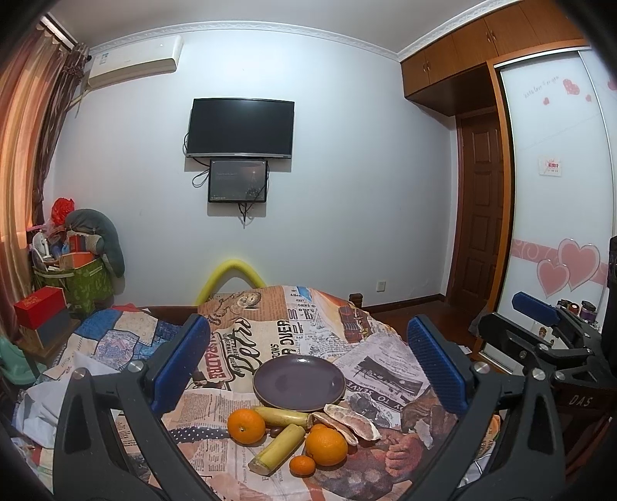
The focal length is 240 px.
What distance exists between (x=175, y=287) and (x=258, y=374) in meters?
1.396

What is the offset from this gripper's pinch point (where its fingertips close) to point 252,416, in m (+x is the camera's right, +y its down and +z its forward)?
(-0.090, 0.234, 0.172)

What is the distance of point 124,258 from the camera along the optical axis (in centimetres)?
137.8

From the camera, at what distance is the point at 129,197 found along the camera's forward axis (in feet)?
4.338

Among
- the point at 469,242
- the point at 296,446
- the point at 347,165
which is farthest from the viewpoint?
the point at 469,242

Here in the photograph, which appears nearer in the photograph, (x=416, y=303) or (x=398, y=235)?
(x=398, y=235)

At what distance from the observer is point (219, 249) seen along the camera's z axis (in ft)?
5.257

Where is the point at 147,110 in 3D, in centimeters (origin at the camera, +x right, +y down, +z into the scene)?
(-120.5, -103.3, 123.0)

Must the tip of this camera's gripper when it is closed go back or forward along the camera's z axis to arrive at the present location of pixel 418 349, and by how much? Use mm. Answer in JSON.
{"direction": "back", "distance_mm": 33}

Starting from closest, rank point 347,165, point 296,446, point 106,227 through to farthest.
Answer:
point 296,446, point 106,227, point 347,165

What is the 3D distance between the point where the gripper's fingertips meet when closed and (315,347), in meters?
0.564

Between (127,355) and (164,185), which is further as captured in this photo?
(164,185)

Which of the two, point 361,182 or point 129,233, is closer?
point 129,233

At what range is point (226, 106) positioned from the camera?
1356mm

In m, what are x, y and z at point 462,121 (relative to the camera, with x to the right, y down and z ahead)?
(1.596, -1.321, 1.829)

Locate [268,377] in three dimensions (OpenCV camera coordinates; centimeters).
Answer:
(-9.0, 28.3, 46.1)

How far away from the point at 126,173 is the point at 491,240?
10.026ft

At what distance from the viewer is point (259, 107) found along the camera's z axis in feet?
4.677

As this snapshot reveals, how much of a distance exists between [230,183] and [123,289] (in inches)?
47.03

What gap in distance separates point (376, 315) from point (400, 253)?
614 millimetres

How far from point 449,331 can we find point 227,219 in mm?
2006

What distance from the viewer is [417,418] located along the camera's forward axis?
0.335m

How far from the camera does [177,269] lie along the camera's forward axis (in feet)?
5.013

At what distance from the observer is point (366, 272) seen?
6.578 feet

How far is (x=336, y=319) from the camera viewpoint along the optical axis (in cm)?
80.2

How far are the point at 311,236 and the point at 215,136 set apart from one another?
1018 millimetres

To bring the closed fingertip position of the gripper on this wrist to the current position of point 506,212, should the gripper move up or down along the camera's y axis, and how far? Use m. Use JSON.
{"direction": "up", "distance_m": 0.242}
